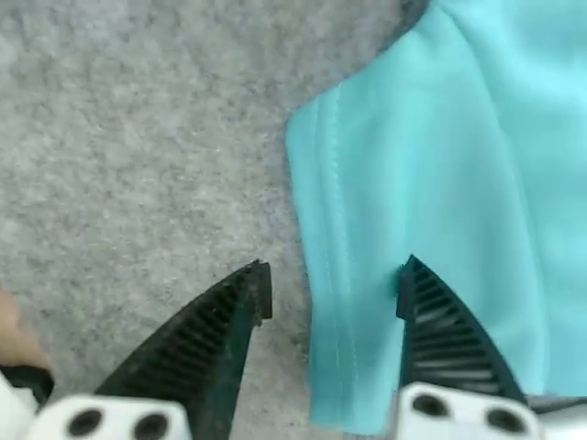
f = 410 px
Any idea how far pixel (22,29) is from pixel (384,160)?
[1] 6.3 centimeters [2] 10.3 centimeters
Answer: 2
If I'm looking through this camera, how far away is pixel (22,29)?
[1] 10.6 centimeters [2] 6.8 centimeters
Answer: 1
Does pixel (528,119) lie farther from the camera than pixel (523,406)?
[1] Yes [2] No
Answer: 1
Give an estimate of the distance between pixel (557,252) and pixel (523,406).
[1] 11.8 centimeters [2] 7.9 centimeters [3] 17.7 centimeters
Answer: 2
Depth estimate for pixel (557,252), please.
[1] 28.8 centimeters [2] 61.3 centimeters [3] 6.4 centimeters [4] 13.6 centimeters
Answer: 4
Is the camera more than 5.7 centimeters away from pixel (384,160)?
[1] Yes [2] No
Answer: 1
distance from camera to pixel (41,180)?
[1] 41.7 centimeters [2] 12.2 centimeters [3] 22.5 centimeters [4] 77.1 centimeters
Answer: 2
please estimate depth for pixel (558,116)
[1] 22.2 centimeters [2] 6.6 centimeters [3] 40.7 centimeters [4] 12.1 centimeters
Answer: 4
